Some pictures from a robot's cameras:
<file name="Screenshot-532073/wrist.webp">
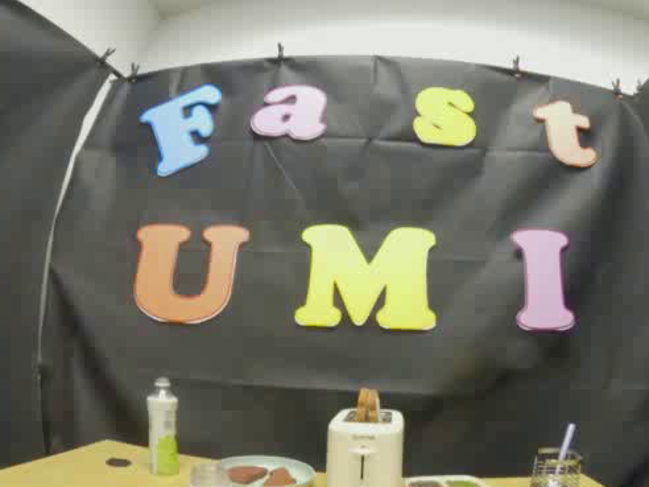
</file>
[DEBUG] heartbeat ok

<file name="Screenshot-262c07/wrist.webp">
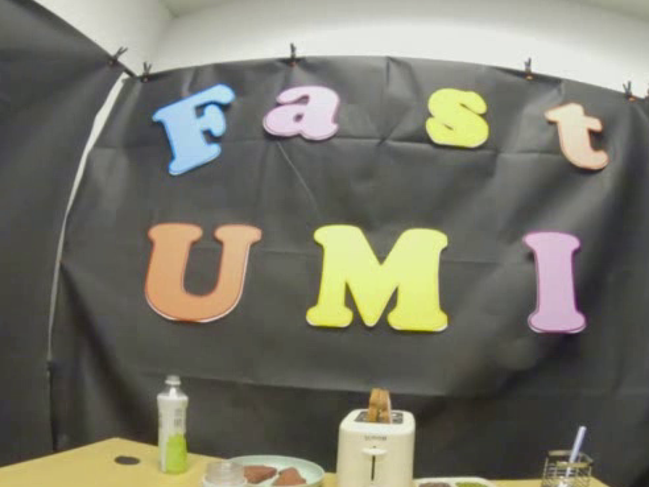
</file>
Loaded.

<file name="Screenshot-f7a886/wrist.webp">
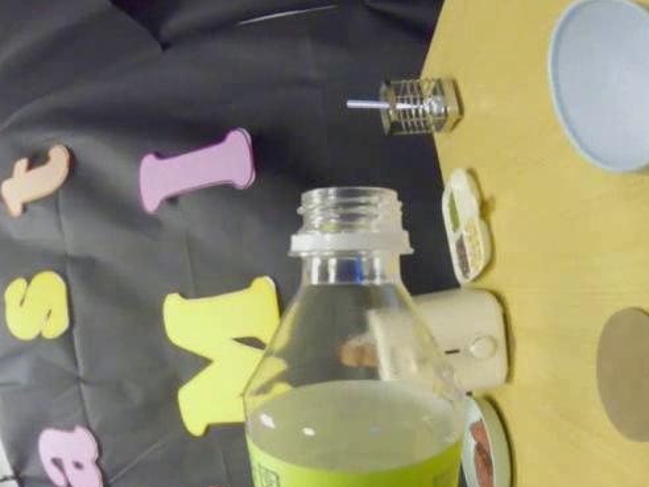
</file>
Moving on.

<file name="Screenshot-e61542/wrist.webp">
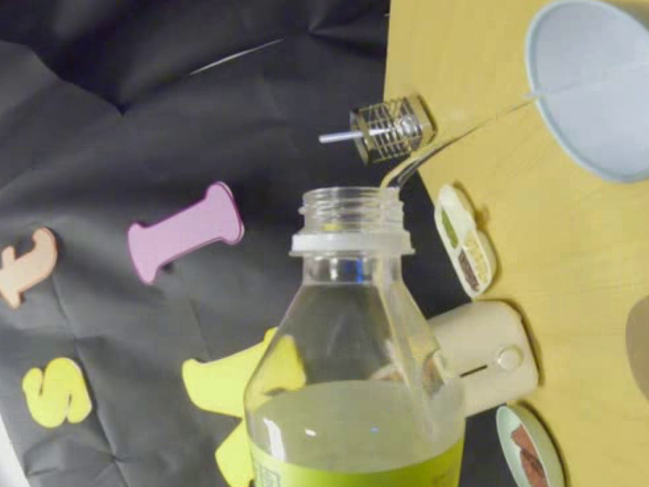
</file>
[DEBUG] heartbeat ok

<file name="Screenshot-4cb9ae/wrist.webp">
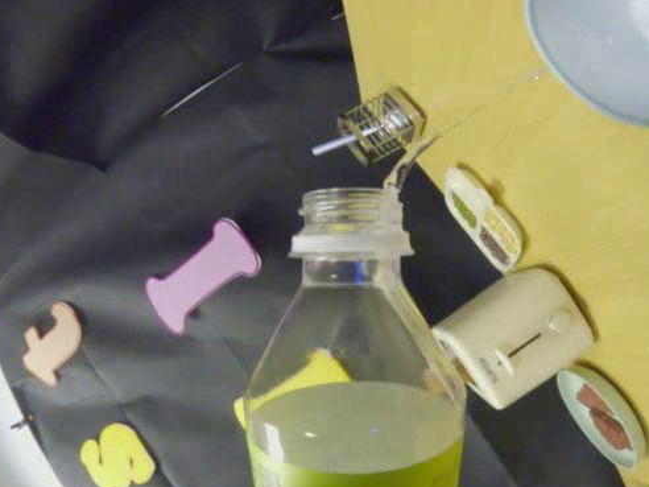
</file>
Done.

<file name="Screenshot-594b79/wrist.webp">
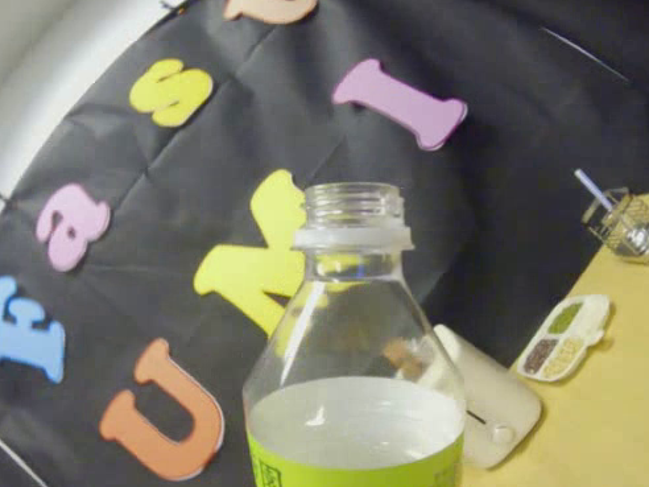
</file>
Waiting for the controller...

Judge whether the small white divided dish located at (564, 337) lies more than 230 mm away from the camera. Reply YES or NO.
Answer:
YES
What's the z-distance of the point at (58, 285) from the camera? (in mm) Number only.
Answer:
926
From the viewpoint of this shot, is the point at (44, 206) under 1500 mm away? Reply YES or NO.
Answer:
YES
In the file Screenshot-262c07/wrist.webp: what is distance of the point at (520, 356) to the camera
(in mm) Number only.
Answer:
894
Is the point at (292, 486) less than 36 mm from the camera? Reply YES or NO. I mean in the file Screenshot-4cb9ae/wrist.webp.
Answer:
NO
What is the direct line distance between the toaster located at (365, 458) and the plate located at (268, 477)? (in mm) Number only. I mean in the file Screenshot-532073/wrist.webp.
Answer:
253
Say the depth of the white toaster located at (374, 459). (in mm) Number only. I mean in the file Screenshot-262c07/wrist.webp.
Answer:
558
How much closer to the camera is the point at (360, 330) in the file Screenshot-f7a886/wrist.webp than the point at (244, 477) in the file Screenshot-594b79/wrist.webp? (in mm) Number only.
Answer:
663
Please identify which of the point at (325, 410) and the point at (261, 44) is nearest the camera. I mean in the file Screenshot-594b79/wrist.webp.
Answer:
point at (325, 410)
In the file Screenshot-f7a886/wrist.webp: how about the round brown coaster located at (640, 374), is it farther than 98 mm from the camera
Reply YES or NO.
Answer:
YES
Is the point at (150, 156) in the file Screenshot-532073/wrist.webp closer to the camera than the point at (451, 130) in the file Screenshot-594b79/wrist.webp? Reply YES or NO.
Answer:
NO
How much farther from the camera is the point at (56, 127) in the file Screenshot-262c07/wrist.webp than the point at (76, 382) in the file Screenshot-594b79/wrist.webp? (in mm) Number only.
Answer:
143
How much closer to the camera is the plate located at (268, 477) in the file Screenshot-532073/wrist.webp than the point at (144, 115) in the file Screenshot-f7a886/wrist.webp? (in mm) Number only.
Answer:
270
